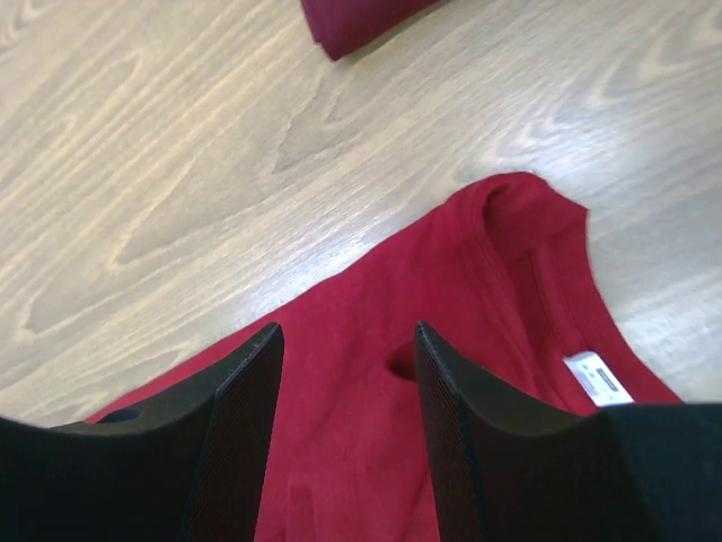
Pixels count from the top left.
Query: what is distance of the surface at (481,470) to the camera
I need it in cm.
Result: Approximately 6.4 centimetres
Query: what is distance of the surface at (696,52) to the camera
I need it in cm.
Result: Approximately 18.0 centimetres
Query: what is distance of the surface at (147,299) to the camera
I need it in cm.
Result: Approximately 28.8 centimetres
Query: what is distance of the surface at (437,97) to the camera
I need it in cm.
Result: Approximately 21.4 centimetres
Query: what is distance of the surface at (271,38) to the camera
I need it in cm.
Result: Approximately 23.7 centimetres
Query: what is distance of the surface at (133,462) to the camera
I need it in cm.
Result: Approximately 5.6 centimetres
